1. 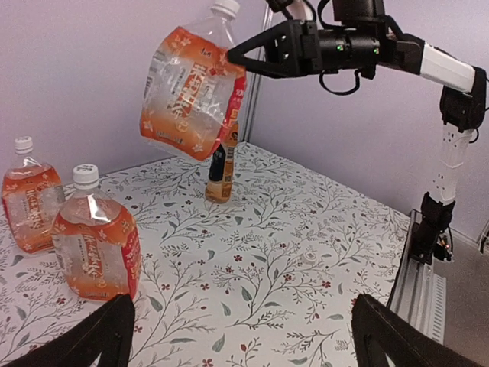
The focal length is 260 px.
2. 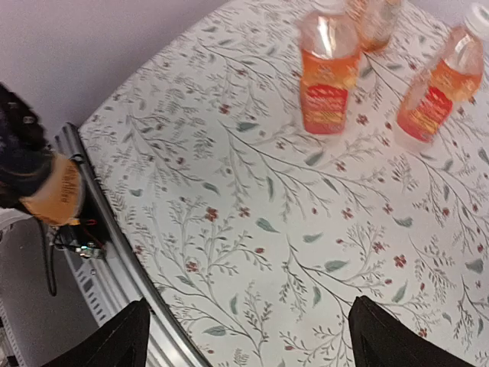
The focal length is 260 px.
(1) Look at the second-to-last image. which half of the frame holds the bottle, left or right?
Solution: left
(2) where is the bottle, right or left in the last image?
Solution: right
